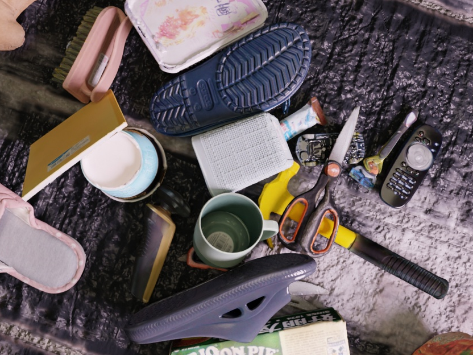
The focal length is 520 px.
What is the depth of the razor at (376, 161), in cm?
77.7
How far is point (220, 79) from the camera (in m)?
0.697
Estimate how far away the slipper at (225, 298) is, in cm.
69.6
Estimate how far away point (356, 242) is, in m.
0.741
